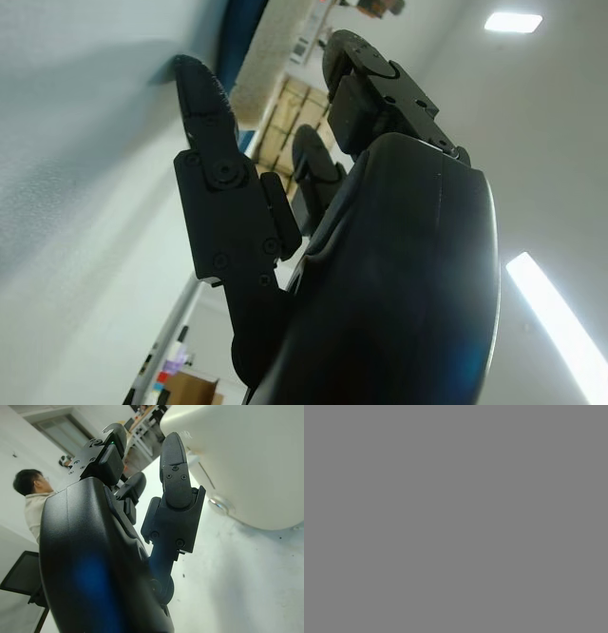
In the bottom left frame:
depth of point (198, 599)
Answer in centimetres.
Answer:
Close to 17.1 centimetres.
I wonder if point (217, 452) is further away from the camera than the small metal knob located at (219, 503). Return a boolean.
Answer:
false
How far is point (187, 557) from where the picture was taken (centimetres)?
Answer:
21.5 centimetres, roughly.
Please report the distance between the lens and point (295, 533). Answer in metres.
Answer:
Roughly 0.145 metres.
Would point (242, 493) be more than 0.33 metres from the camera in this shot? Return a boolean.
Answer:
false
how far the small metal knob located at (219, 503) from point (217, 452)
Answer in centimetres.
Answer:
approx 6.9 centimetres
